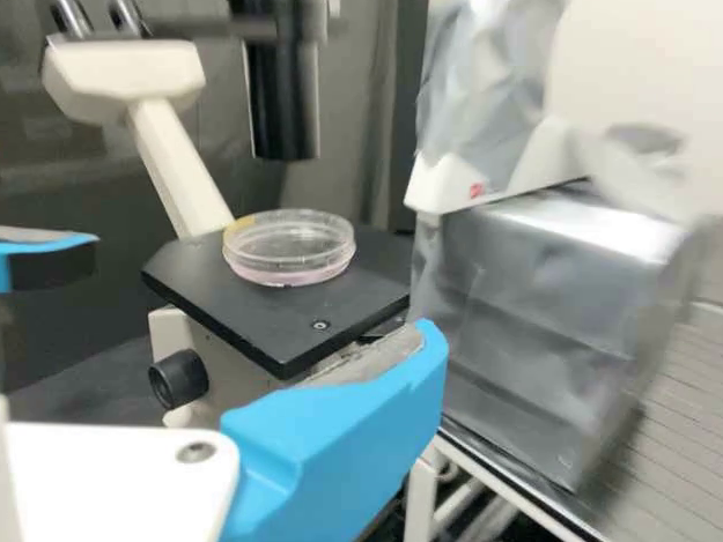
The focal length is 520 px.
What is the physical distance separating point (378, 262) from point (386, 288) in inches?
1.47

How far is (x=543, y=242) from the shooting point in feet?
0.622

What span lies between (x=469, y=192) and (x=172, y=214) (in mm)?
296

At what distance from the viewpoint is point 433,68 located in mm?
202

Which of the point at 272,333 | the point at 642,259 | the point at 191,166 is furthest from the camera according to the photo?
the point at 191,166

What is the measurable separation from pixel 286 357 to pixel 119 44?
32.6cm

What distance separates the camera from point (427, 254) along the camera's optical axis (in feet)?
0.757

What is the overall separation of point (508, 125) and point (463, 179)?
3.0 centimetres

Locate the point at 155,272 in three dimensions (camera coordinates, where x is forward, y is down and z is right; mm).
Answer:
(349, 1, -137)

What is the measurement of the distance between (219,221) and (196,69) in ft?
0.483

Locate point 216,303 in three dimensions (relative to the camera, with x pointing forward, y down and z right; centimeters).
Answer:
(30.8, 1.9, -8.5)

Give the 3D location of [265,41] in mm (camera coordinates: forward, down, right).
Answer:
(288, -127, -53)

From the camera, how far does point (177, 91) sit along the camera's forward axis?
45.2cm

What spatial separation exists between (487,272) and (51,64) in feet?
1.240

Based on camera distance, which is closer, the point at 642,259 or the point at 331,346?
the point at 642,259

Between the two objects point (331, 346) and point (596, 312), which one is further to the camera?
point (331, 346)

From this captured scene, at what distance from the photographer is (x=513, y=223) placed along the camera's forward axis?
197 mm

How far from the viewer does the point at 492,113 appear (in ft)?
0.662

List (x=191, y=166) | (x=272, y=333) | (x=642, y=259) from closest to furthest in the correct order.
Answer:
(x=642, y=259) < (x=272, y=333) < (x=191, y=166)

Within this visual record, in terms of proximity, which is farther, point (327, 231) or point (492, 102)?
point (327, 231)

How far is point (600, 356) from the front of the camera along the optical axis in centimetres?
18.7

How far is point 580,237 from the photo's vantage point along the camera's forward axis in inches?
7.20

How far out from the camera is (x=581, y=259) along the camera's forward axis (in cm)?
18.1
